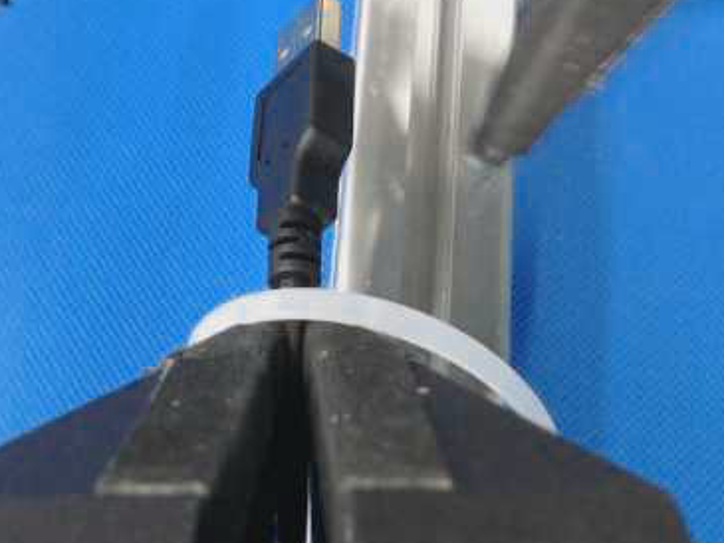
### Can you measure the spot at (x=62, y=274) to the spot at (x=675, y=442)?
A) 38 centimetres B) 11 centimetres C) 6 centimetres D) 21 centimetres
B

### How far away from the viewer does the spot at (x=415, y=522) sit?
A) 5 centimetres B) 3 centimetres C) 1 centimetre D) 9 centimetres
D

### Could you work out the distance between the spot at (x=415, y=522) and the spot at (x=663, y=512)?
A) 3 centimetres B) 2 centimetres
B

